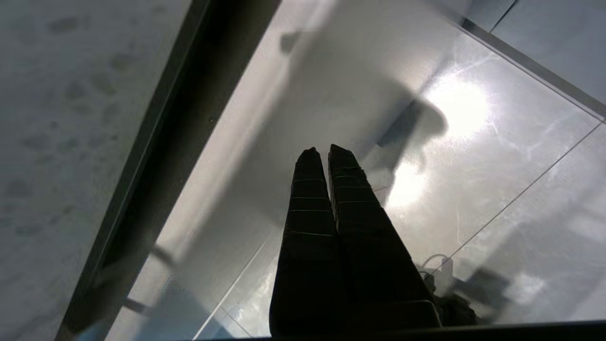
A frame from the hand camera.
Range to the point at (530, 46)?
Looks like 523 mm.

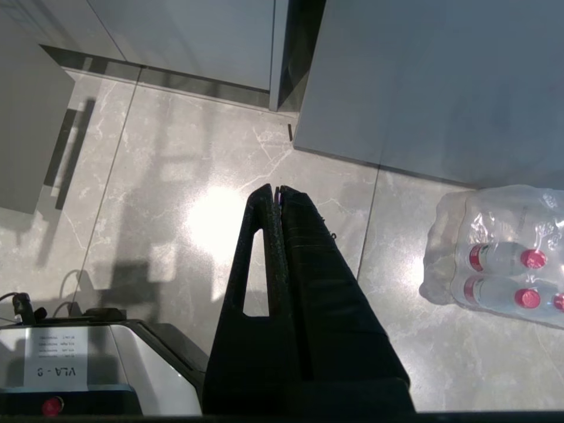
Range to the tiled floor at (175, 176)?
Looks like 854 mm.

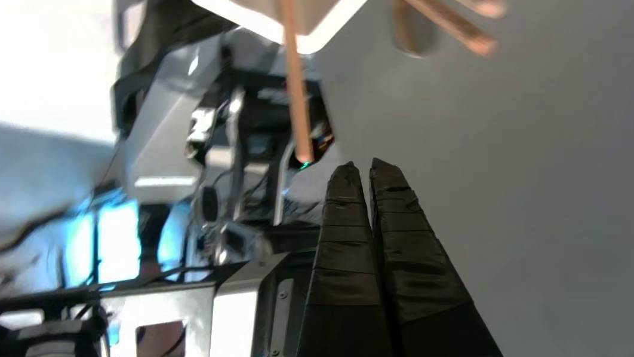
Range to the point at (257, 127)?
Looks like 881 mm.

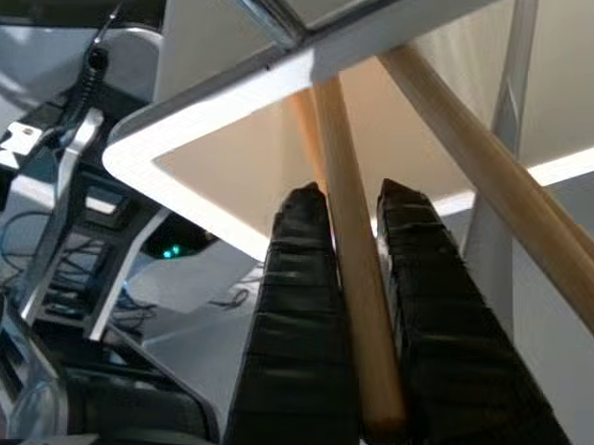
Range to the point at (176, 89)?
Looks like 156 mm.

